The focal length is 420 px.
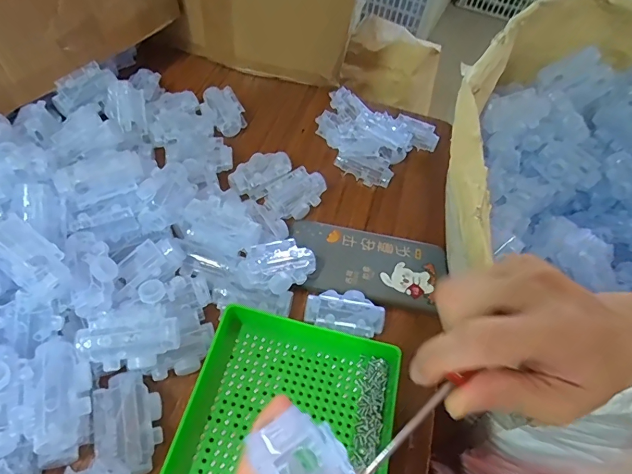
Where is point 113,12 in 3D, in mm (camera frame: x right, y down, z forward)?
(-223, -248, 457)

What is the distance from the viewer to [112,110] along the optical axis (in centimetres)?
47.5

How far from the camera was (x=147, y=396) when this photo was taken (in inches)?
12.52

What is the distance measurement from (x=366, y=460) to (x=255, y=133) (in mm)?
379

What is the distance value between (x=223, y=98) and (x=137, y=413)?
1.184ft

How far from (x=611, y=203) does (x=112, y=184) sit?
1.739ft

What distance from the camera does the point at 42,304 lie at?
1.022ft

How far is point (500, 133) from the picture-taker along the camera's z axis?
479 mm

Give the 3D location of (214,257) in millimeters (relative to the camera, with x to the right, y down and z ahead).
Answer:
(-94, 19, 386)

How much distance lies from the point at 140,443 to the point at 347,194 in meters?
0.315

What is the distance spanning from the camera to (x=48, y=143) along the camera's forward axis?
16.28 inches

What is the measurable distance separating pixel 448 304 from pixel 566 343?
50mm

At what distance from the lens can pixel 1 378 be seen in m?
0.272

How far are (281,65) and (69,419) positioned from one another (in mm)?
470

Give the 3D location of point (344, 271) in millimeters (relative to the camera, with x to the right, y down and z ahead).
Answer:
(28, 34, 409)

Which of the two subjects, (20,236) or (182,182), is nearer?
(20,236)

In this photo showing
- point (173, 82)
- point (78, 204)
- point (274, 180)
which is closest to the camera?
point (78, 204)

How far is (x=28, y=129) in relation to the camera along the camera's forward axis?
40.4 cm

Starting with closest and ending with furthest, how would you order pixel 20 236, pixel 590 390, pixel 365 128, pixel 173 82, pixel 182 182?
pixel 590 390 < pixel 20 236 < pixel 182 182 < pixel 365 128 < pixel 173 82

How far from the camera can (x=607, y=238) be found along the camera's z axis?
1.506ft

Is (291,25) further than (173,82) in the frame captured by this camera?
No

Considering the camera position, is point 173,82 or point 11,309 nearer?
point 11,309

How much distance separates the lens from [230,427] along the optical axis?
12.46 inches
